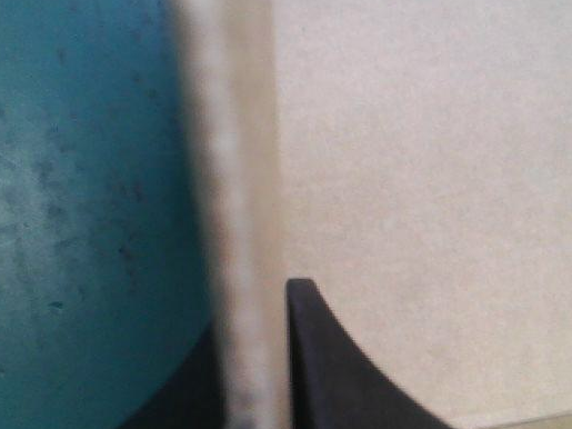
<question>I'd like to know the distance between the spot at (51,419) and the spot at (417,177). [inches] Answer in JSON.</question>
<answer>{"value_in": 5.5}</answer>
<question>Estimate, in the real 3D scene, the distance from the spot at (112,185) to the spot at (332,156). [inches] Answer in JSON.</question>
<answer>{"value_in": 2.6}</answer>
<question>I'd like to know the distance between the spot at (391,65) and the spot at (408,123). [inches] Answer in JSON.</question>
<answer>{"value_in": 0.7}</answer>
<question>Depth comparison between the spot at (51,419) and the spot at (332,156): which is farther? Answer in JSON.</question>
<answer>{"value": "spot at (51,419)"}</answer>
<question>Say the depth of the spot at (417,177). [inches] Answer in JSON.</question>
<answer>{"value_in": 6.3}</answer>
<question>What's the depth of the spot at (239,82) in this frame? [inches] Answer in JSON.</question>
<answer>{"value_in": 5.9}</answer>
